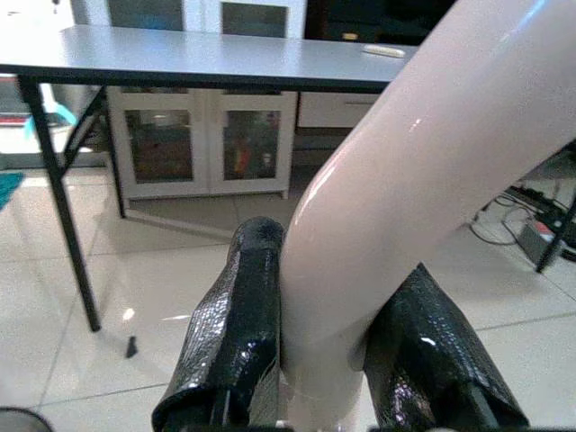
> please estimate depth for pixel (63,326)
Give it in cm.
94.7
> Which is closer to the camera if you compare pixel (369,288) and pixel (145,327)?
pixel (369,288)
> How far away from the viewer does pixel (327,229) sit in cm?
6.0
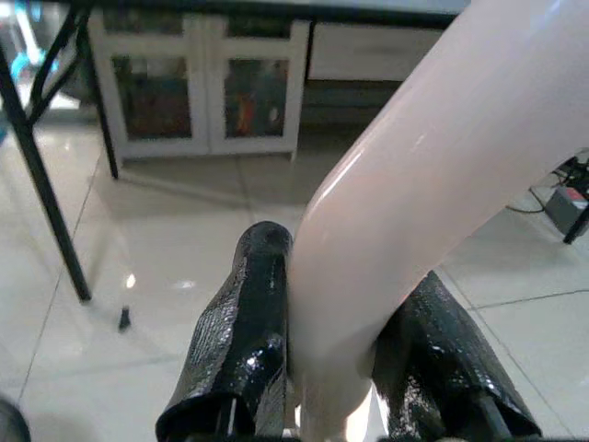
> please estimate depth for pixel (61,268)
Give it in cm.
95.1
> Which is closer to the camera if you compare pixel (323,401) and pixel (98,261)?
pixel (323,401)
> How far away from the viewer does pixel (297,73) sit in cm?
122.6
